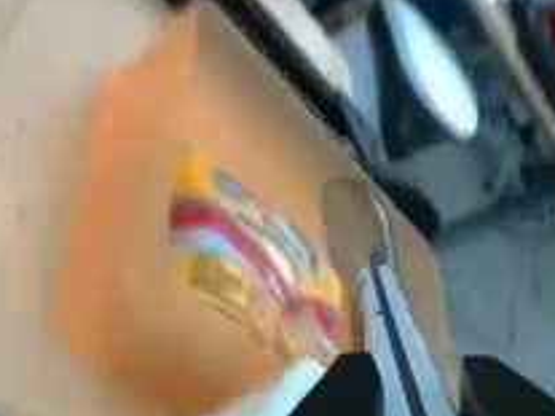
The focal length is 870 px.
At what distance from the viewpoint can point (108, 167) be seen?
1.288 ft

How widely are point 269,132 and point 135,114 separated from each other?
0.406 feet

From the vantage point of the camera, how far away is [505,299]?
387.7cm

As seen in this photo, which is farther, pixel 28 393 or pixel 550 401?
pixel 28 393

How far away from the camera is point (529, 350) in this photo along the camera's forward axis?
3.891 meters

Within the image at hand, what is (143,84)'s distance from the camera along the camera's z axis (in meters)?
0.420

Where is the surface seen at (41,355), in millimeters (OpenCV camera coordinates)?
(-92, 58, 343)

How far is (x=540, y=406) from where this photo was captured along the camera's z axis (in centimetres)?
8.6

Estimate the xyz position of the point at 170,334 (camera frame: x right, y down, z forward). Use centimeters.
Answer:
(-4.2, 5.1, 35.0)

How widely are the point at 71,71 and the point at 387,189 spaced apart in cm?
27.2

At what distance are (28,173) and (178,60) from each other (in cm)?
8.7

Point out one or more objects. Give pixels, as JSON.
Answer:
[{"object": "orange tray", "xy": [172, 264]}]

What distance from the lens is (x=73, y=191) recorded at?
0.400m

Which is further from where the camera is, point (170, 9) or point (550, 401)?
point (170, 9)

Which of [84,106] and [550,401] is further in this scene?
[84,106]

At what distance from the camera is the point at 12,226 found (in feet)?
1.178

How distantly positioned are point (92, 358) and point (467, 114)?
204.7 cm

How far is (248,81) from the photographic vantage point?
49.0 cm
